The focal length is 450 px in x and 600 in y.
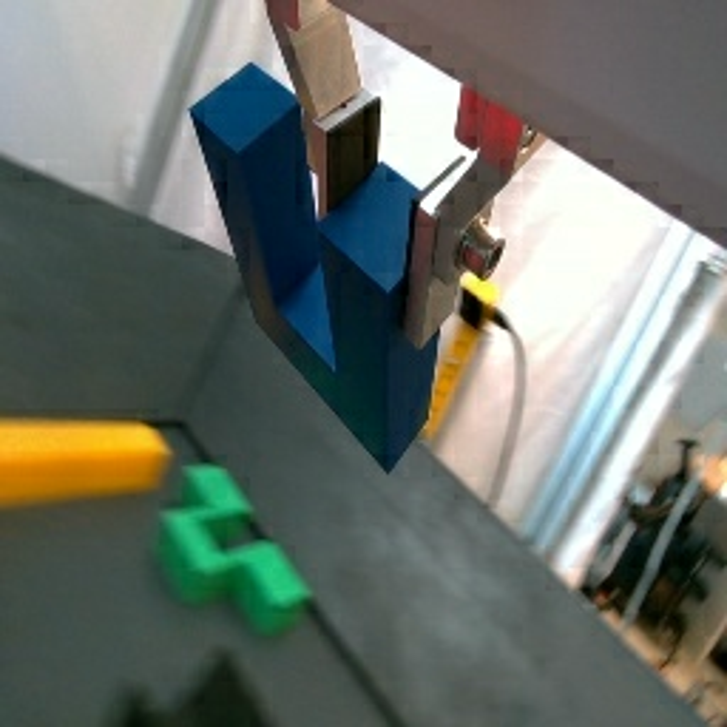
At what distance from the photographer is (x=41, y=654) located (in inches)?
11.65

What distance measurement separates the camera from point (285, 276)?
0.660 feet

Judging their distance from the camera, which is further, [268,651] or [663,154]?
[268,651]

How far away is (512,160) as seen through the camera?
0.324ft

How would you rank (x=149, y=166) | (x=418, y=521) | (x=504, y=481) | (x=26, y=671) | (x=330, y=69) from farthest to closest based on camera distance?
(x=149, y=166) > (x=504, y=481) > (x=418, y=521) > (x=26, y=671) > (x=330, y=69)

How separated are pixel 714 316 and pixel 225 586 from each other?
0.577 metres

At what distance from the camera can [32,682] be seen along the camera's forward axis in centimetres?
28.1

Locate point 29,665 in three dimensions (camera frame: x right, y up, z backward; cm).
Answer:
(-21.2, -14.7, -28.8)

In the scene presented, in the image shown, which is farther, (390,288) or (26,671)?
(26,671)

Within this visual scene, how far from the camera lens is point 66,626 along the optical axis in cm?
31.9

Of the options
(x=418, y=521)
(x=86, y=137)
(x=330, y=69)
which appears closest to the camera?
(x=330, y=69)

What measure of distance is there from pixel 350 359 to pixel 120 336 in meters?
0.464

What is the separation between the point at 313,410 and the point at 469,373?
21.7 centimetres

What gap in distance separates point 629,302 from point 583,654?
1.021 feet

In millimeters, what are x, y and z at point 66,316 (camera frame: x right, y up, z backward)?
(-314, 41, -480)

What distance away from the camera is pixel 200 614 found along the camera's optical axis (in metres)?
0.391

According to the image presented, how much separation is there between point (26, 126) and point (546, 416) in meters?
0.957

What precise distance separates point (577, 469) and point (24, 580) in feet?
1.882

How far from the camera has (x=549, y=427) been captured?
0.576 m

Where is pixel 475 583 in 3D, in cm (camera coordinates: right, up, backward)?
(12.9, -17.5, -47.6)

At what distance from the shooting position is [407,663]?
1.446 feet

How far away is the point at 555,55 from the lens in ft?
0.215

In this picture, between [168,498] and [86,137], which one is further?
[86,137]
